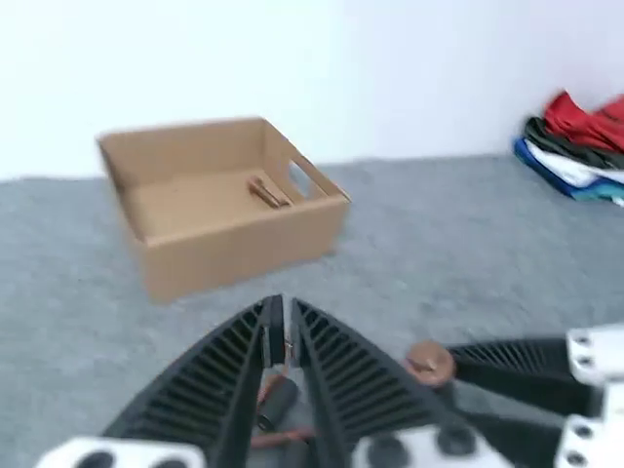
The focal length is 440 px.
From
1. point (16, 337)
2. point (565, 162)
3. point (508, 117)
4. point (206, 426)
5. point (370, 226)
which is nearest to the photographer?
point (206, 426)

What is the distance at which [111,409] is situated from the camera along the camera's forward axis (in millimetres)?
293

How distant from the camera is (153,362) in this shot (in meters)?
0.325

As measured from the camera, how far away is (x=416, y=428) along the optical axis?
7.9 cm

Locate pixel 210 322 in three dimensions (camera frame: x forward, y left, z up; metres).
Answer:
(0.360, 0.082, -0.072)

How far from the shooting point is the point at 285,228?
1.261 ft

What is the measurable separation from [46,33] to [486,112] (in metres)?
0.556

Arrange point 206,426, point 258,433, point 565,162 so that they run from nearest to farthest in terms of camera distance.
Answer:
1. point 206,426
2. point 258,433
3. point 565,162

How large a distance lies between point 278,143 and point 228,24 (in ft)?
0.432

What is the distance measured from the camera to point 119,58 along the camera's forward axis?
1.442 ft

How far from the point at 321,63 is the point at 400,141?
173 mm

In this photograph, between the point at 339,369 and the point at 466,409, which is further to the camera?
the point at 466,409

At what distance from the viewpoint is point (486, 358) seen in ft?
0.639

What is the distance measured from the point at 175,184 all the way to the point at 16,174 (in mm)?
164

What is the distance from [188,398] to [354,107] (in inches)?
20.55

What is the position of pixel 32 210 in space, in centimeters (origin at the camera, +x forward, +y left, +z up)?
(43.6, 27.4, 2.4)

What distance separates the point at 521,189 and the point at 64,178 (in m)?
0.582

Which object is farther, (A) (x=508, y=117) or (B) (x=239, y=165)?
(A) (x=508, y=117)

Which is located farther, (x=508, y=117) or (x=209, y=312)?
(x=508, y=117)

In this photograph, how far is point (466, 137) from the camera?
664mm

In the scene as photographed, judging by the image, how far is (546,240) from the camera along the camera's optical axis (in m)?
0.526

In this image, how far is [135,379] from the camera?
31.2 cm

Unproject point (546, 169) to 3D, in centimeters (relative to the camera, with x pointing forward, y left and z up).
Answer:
(64.4, -34.4, 9.5)
